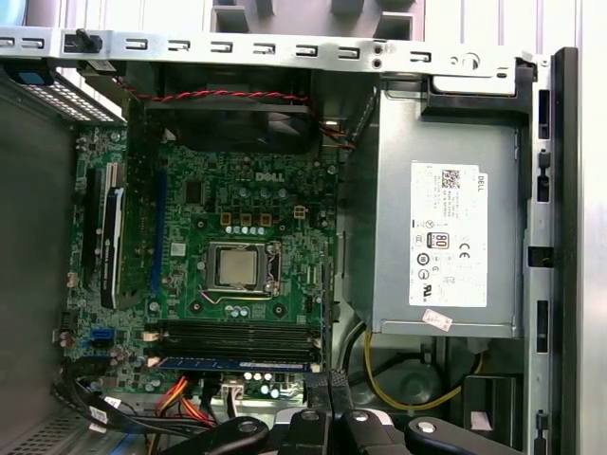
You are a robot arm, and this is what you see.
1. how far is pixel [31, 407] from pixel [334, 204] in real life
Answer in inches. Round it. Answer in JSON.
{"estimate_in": 12}
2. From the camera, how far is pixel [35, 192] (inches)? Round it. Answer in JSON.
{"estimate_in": 12}
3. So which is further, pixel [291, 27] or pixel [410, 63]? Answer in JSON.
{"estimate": "pixel [291, 27]"}
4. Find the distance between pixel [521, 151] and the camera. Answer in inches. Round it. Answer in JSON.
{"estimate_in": 8}
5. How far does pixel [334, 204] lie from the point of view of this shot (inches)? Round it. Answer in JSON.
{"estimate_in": 14}
